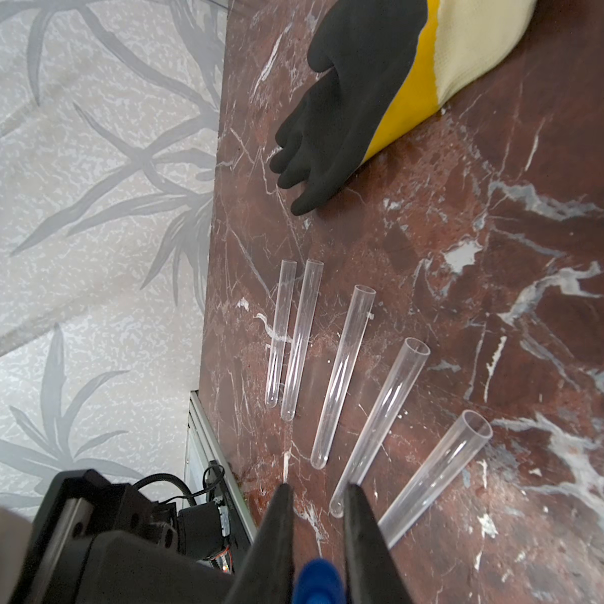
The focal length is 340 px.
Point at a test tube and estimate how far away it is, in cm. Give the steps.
Location: (315, 267)
Opposite edges: (284, 420), (315, 260)
Apparent size = √((315 − 284)² + (420 − 260)²) = 163 px
Real size ≈ 15.5 cm
Depth = focal length × real size ÷ apparent size = 340 × 15.5 ÷ 163 = 32.3 cm
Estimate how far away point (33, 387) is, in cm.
60.9
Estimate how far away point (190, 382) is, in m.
0.74
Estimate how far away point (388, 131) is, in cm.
20.7
